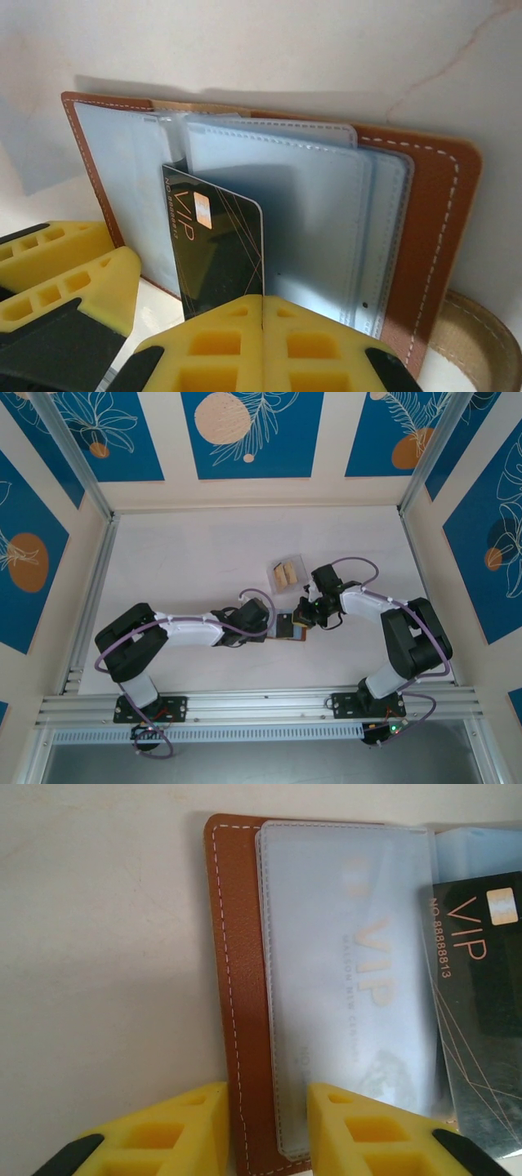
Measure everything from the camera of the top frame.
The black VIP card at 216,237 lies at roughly 10.4cm from the camera.
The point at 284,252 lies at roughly 10.0cm from the camera.
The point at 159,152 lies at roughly 11.1cm from the camera.
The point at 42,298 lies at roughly 13.8cm from the camera.
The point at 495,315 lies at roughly 7.9cm from the camera.
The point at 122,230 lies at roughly 16.5cm from the camera.
